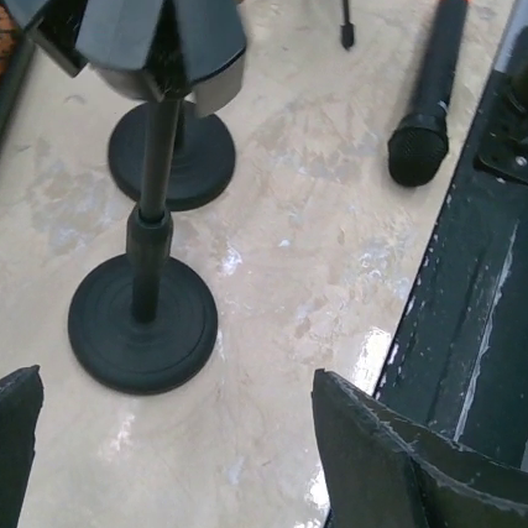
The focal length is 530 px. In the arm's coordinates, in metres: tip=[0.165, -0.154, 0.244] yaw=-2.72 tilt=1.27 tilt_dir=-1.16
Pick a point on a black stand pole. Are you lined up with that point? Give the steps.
Black stand pole: pixel (144, 312)
Going straight down, the gripper lands at: (171, 475)
Offset right in the image ≈ -0.022 m
Offset up in the image ≈ 0.104 m
Image right, in the arm's axes = (cos(yaw), sin(yaw)) = (cos(-2.72), sin(-2.72)) = (-0.912, -0.409)
Image up, in the arm's axes = (-sin(yaw), cos(yaw)) = (0.409, -0.912)
Move = offset right · image right + offset up · image up = -0.022 · (-0.912, -0.409) + 0.104 · (0.409, -0.912) = (0.063, -0.086) m
Goal = tip + move = (0.165, -0.154) + (0.063, -0.086) = (0.228, -0.240) m
Distance to move = √(0.063² + (-0.086)²) = 0.107 m
Lined up (within 0.02 m)? 0.107 ≥ 0.02, so no
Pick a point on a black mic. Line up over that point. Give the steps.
Black mic: pixel (417, 145)
Going straight down, the gripper lands at: (171, 475)
Offset right in the image ≈ 0.196 m
Offset up in the image ≈ 0.258 m
Image right, in the arm's axes = (cos(yaw), sin(yaw)) = (cos(-2.72), sin(-2.72)) = (-0.912, -0.409)
Image up, in the arm's axes = (-sin(yaw), cos(yaw)) = (0.409, -0.912)
Move = offset right · image right + offset up · image up = 0.196 · (-0.912, -0.409) + 0.258 · (0.409, -0.912) = (-0.073, -0.315) m
Goal = tip + move = (0.165, -0.154) + (-0.073, -0.315) = (0.092, -0.469) m
Distance to move = √((-0.073)² + (-0.315)²) = 0.323 m
Lined up already (within 0.02 m)? 0.323 ≥ 0.02, so no
